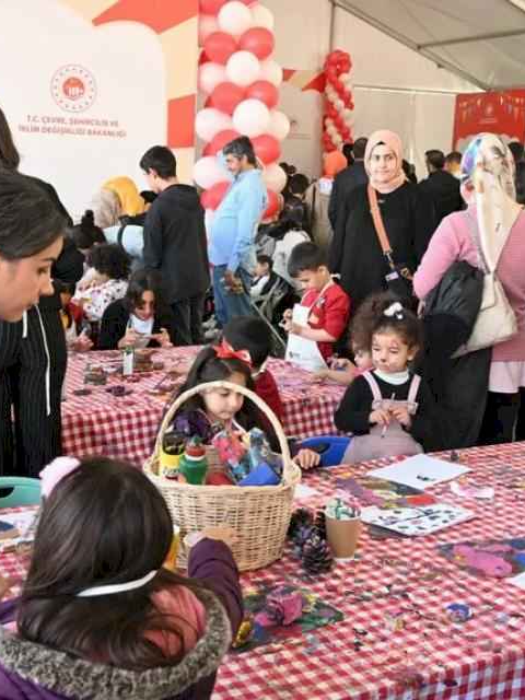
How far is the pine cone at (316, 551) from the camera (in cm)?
187.7
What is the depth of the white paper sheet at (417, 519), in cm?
217.6
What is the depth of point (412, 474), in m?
2.514
